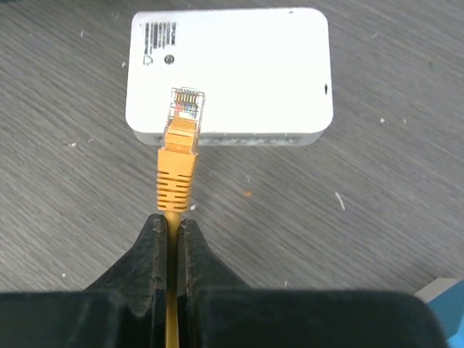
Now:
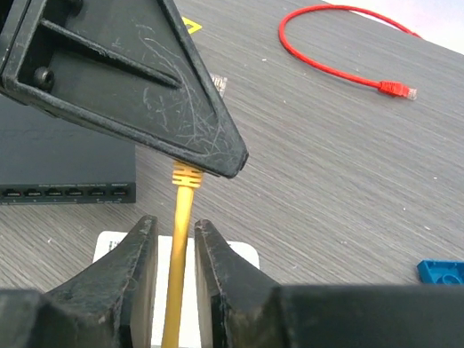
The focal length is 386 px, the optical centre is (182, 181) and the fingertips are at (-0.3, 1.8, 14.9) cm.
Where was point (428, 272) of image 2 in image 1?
out of view
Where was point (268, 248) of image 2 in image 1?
[340, 14]
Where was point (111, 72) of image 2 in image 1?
out of view
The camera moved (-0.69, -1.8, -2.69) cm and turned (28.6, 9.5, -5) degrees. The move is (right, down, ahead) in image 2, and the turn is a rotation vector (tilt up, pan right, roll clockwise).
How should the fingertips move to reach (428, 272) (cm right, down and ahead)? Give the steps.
In image 1: out of view, so can't triangulate
Depth by eye ≈ 26.4 cm
Right of the camera ≈ 17.0 cm
Down from the camera ≈ 6.4 cm
From the fingertips = (right, down, depth) - fingertips = (17.0, 6.4, 26.4) - (-0.3, 1.8, 14.9) = (17.3, 4.6, 11.5) cm
Between the fingers? no
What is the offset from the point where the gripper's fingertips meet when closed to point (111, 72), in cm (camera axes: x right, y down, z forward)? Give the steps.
In image 1: out of view, so can't triangulate
Depth by eye ≈ 13.3 cm
Right of the camera = (x - centre x) × depth / focal length = (111 - 182) × 13.3 / 386 = -2.4 cm
Down from the camera = (y - centre y) × depth / focal length = (72 - 181) × 13.3 / 386 = -3.8 cm
From the fingertips = (right, down, depth) - fingertips = (-2.4, -3.8, 13.3) - (-0.3, 1.8, 14.9) = (-2.1, -5.6, -1.6) cm
Between the fingers? no
